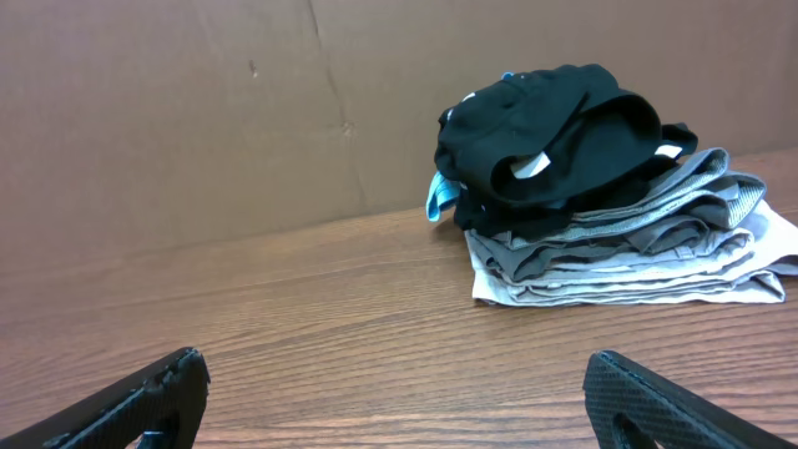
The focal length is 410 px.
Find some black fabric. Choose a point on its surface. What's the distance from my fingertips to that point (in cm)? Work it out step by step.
Where the fingertips would meet: at (394, 371), depth ≈ 9.5 cm
Black fabric: at (561, 111), depth ≈ 35.5 cm
Forward = object depth - fingertip depth = 35.5 - 9.5 = 26.0 cm
Right of the fingertips ≈ 14.7 cm
Down from the fingertips ≈ -13.3 cm
Distance = √(forward² + right² + down²) = √(26.0² + 14.7² + (-13.3)²) = 32.7 cm
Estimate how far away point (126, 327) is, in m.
0.50
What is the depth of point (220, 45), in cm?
54.0
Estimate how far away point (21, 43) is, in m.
0.54
